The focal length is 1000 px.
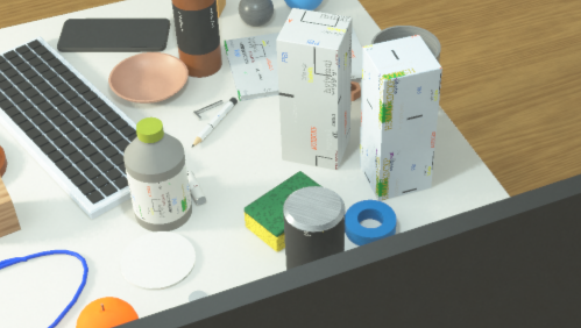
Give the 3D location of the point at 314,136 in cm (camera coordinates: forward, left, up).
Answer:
(125.2, -3.1, 3.4)

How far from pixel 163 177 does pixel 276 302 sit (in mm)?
392

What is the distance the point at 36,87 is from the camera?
139.5 centimetres

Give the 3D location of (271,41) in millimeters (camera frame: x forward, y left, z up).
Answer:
(1468, 27, 180)

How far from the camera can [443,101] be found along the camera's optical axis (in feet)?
7.595

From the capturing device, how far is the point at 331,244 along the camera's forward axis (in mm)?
1072

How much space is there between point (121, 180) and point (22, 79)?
0.259 m

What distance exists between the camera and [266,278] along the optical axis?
2.636 ft

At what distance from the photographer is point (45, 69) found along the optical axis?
1.422 m

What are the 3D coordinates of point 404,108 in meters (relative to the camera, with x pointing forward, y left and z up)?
(1.145, -0.131, 0.063)

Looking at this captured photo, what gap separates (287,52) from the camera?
46.18 inches

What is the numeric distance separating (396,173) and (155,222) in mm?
295

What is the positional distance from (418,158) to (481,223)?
376mm

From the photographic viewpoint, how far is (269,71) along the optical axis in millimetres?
1417

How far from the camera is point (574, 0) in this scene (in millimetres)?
2594

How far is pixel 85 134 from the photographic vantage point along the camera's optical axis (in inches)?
52.02
